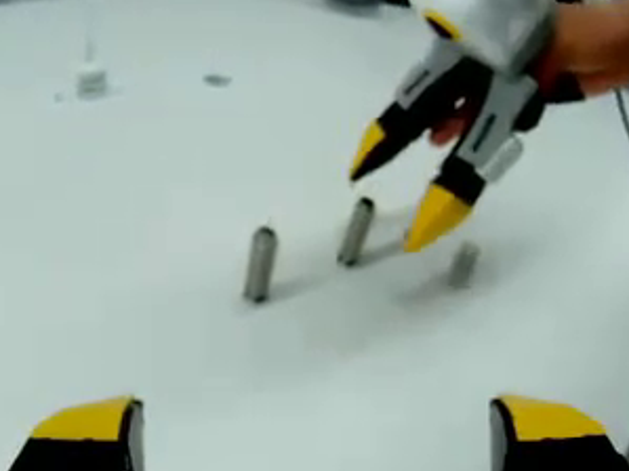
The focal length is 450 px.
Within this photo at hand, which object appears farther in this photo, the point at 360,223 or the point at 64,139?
the point at 64,139

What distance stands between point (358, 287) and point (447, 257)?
94 mm

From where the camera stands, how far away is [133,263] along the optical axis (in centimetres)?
29.1

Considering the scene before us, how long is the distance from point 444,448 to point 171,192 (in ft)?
0.924

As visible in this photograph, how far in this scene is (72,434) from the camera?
7.8 centimetres

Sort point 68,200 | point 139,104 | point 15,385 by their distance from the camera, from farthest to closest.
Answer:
1. point 139,104
2. point 68,200
3. point 15,385

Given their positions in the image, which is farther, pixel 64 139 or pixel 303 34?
pixel 303 34

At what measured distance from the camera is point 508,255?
0.388m

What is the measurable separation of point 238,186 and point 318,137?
0.445 ft

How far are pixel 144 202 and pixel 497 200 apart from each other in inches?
14.14

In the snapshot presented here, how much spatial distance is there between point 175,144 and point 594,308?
1.411 feet

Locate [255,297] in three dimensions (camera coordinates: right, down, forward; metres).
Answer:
(-0.038, 0.041, 0.287)

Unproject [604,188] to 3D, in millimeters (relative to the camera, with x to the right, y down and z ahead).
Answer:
(433, -61, 563)

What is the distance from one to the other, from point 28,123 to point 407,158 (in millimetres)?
419

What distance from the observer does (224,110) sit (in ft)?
1.609

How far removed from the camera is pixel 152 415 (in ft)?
0.704

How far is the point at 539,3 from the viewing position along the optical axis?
198mm

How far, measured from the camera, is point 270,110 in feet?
1.676

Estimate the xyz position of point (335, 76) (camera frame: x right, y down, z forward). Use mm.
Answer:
(32, -241, 649)

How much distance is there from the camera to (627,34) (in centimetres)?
21.0

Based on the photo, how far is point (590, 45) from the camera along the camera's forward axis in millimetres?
221

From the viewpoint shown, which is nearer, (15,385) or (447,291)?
(15,385)

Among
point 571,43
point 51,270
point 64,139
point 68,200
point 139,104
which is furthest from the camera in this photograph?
point 139,104
